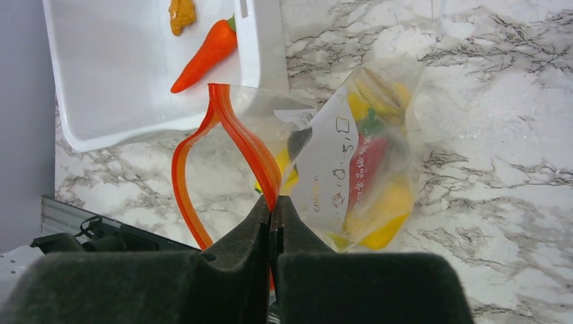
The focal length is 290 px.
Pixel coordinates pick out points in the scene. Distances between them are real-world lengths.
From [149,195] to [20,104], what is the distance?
37.9 centimetres

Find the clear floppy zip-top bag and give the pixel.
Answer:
[324,155]

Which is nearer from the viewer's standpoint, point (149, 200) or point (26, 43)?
point (149, 200)

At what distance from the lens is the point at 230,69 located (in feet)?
1.415

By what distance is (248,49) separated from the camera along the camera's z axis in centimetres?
26.4

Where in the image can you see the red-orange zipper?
(243, 138)

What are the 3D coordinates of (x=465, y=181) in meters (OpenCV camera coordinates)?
(0.198, 0.020, 0.326)

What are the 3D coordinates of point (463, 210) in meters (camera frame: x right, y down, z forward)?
(0.198, 0.053, 0.329)

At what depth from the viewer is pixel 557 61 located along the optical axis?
0.285m

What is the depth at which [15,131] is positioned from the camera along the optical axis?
0.624 meters

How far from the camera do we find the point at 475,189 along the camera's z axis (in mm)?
323

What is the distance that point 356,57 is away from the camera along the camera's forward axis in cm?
36.6

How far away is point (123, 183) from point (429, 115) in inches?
21.57

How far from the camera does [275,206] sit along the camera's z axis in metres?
0.124

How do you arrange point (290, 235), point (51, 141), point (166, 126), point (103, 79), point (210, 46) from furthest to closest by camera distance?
1. point (51, 141)
2. point (103, 79)
3. point (210, 46)
4. point (166, 126)
5. point (290, 235)

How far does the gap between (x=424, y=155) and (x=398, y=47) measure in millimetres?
132

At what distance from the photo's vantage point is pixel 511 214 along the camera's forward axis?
0.310 meters

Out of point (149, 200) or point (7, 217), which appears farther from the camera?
point (7, 217)

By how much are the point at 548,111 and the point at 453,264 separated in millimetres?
190
